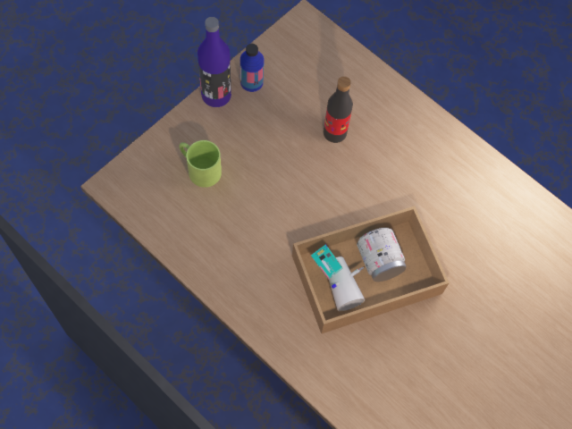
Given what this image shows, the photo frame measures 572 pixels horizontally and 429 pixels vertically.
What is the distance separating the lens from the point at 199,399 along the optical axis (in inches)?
104.35

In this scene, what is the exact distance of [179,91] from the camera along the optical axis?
121.86 inches

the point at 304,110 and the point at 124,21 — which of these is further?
the point at 124,21

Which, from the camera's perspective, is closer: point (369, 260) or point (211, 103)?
point (369, 260)

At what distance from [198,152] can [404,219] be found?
0.518 m

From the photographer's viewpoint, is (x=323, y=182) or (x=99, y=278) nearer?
(x=323, y=182)

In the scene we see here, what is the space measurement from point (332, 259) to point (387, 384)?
302 mm

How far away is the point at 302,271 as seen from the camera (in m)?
1.969

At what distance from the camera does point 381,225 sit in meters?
2.053

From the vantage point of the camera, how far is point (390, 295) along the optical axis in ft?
6.608

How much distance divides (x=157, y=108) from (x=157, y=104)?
1.8 centimetres

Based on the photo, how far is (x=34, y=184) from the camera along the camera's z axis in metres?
2.924

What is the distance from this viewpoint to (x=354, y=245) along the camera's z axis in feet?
6.765

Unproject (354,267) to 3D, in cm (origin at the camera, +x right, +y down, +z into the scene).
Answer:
(16.0, 12.4, 203.9)

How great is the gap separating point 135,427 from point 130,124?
1043 mm

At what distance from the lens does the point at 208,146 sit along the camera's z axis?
207.8cm

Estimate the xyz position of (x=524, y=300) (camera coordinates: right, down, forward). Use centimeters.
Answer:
(55.2, 20.0, 202.5)

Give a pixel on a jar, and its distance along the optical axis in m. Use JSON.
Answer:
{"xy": [382, 254], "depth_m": 1.961}
